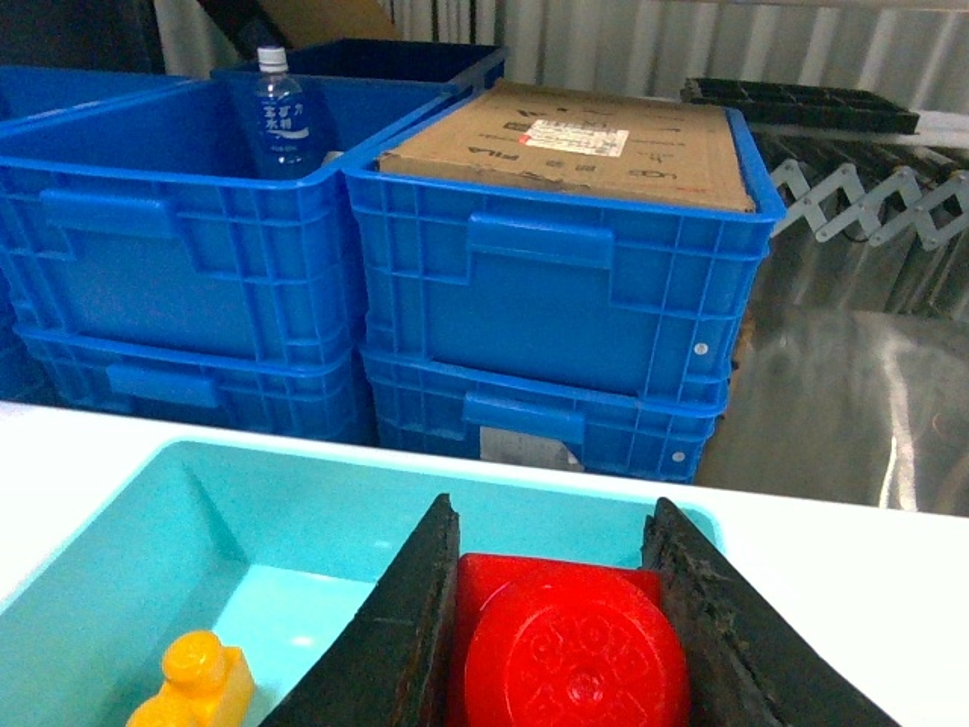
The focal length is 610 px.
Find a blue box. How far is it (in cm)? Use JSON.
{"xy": [227, 523], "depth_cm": 38.7}
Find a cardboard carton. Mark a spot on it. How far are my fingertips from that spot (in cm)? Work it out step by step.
Where the fingertips would meet: pixel (548, 515), depth ≈ 10.1 cm
Cardboard carton: pixel (583, 143), depth ≈ 58.6 cm
Ahead = object depth − fingertip depth = 58.6 − 10.1 = 48.5 cm
Right of the fingertips ≈ 7.7 cm
Down from the fingertips ≈ -25.1 cm
Straight-line distance = √(ahead² + right² + down²) = √(48.5² + 7.7² + (-25.1)²) = 55.2 cm
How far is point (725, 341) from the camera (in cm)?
45.9
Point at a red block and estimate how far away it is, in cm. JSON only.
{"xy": [568, 642], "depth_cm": 6.9}
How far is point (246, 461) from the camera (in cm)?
35.8
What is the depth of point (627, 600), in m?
0.07
